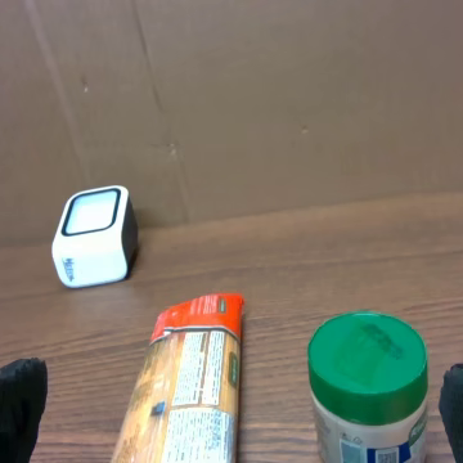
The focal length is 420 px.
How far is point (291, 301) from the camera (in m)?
0.432
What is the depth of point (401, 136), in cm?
57.1
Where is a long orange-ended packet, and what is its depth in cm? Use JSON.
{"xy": [183, 410], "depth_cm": 28.1}
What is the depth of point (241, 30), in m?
0.530
